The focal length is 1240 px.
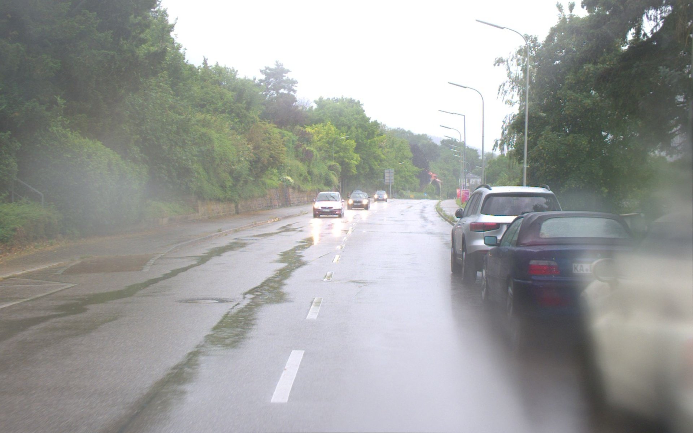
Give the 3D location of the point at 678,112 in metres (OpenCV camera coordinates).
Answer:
(8.06, -2.38, 29.85)

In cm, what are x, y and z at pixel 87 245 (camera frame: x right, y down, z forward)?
(-692, 89, 3329)

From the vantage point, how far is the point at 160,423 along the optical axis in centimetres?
819

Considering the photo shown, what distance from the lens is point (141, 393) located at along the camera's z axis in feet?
30.9

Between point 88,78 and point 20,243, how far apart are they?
8.37 m

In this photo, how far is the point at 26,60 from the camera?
34199 mm

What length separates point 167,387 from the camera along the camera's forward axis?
31.5 feet

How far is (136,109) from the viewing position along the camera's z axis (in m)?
44.1

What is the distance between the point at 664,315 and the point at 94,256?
24.3m

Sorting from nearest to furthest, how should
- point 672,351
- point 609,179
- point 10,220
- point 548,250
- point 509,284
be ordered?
point 672,351, point 548,250, point 509,284, point 10,220, point 609,179

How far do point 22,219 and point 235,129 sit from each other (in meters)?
34.3

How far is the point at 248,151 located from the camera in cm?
6886

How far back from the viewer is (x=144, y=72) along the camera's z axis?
3933cm

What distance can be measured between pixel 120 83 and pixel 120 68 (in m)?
0.49

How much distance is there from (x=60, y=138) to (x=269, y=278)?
15671mm

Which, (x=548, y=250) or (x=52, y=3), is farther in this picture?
(x=52, y=3)

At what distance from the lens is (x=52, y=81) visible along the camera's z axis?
36.2m

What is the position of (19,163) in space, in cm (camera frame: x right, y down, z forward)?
(-905, -134, 3443)

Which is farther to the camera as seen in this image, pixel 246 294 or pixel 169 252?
pixel 169 252

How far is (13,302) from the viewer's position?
58.1 ft

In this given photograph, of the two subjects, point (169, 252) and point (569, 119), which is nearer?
point (169, 252)

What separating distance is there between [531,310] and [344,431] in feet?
20.0

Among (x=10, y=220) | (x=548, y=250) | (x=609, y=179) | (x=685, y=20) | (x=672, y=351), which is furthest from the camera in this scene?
(x=609, y=179)
